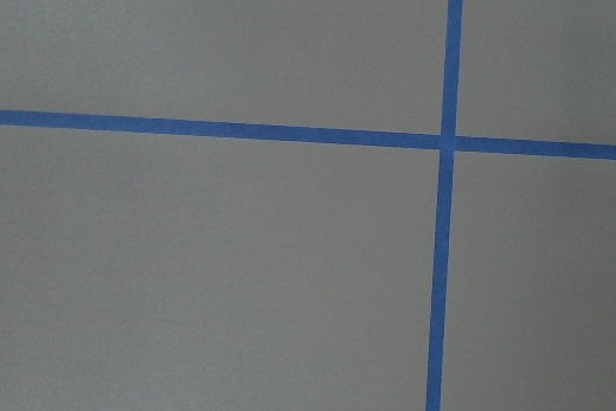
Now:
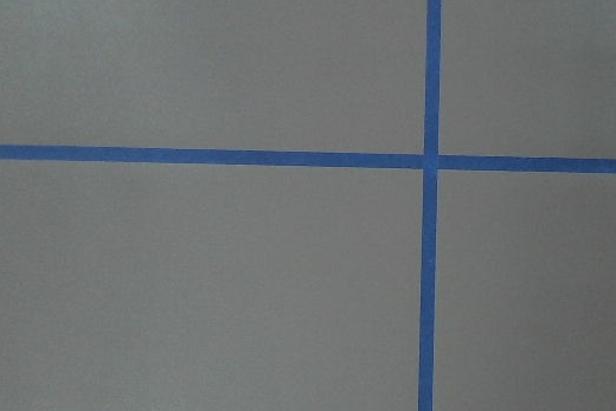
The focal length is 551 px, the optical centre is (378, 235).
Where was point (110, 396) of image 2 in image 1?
[110, 374]
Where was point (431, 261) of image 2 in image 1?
[445, 244]
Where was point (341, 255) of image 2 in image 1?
[353, 235]
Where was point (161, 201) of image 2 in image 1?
[168, 174]
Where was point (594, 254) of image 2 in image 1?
[609, 241]
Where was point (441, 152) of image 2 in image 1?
[458, 133]
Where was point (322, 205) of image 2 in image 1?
[335, 183]
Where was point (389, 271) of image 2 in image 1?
[401, 253]
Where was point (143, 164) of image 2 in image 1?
[151, 134]
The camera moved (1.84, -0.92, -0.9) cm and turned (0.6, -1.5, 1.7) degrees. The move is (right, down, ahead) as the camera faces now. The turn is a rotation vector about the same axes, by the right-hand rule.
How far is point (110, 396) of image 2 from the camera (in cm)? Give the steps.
Same point in image 1: (110, 374)
Lens distortion: small
With the camera's turn undone = (110, 374) rotated by (-0.6, 1.5, -1.7) degrees = (131, 386)
Disparity in x = 131 - 110 = 21 px
Pixels from centre = 131 - 378 = -247 px
Depth = (focal length × move right - pixels from centre × move ahead) / disparity = (551 × 1.84 - (-247) × (-0.9)) / 21 = (1013.84 - 222.3) / 21 = 791.54 / 21 = 37.7 cm
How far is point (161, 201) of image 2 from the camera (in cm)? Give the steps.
Same point in image 1: (168, 174)
Lens distortion: small
With the camera's turn undone = (168, 174) rotated by (-0.6, 1.5, -1.7) degrees = (183, 186)
Disparity in x = 183 - 161 = 22 px
Pixels from centre = 183 - 378 = -195 px
Depth = (focal length × move right - pixels from centre × move ahead) / disparity = (551 × 1.84 - (-195) × (-0.9)) / 22 = (1013.84 - 175.5) / 22 = 838.34 / 22 = 38.1 cm
